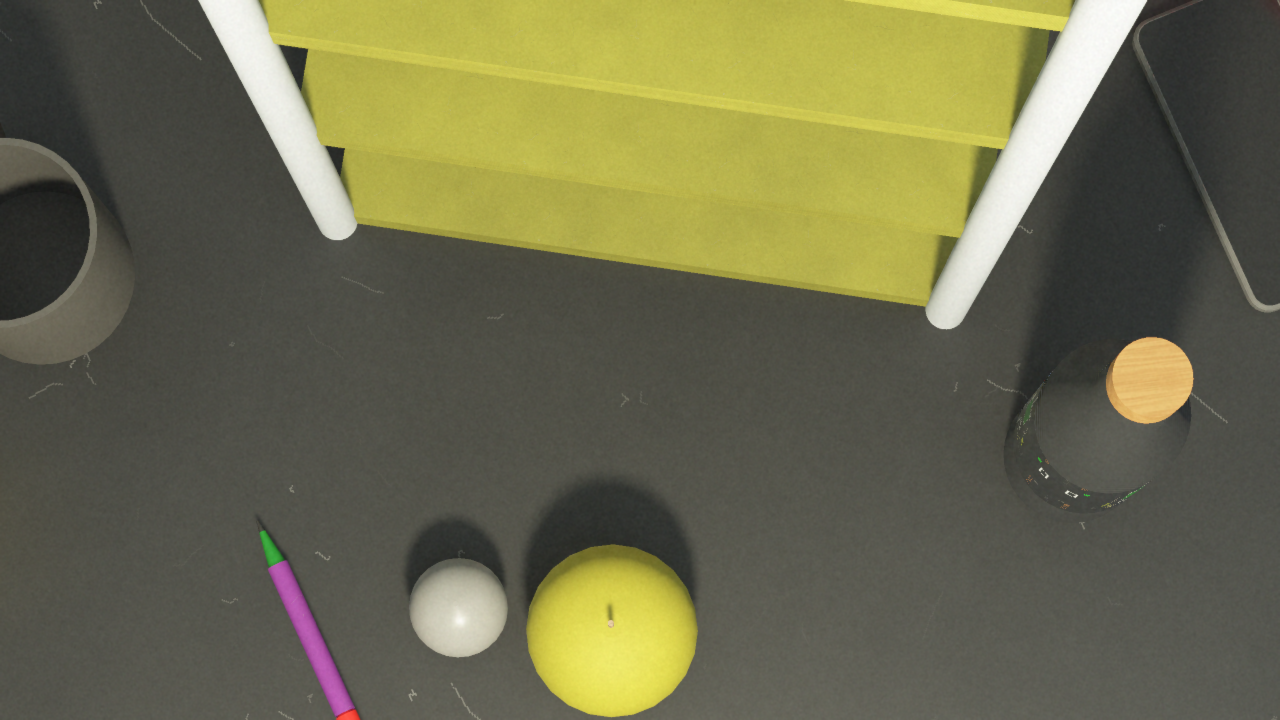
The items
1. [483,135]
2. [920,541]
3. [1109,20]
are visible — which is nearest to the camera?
[1109,20]

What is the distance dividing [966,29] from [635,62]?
4.52 inches

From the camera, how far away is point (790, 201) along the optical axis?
4.058 ft

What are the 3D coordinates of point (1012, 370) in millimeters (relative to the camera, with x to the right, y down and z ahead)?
(166, 5, 1402)

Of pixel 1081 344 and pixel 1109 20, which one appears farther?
pixel 1081 344

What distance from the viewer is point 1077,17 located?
35.72 inches

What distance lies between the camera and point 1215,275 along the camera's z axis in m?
1.408

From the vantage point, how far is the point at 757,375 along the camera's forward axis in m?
1.402

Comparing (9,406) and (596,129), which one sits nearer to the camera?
(596,129)

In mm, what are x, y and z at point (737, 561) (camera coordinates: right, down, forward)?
(43, 89, 1389)

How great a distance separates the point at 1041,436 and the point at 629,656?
0.197m

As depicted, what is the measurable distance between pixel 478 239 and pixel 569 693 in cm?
21.4

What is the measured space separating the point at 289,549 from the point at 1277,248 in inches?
18.07

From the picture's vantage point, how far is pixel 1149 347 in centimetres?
116.9

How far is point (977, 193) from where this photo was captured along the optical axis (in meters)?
1.237

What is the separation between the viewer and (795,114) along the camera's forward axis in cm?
109.0

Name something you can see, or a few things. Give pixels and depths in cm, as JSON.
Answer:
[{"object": "ball", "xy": [458, 607], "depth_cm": 134.3}]

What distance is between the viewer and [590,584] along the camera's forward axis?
1324 mm
